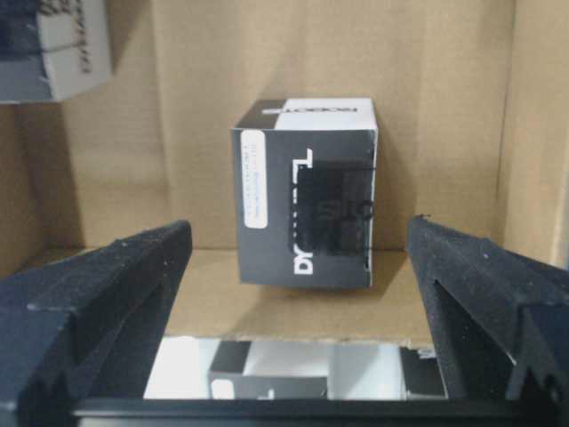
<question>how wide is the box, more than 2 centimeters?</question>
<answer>yes</answer>
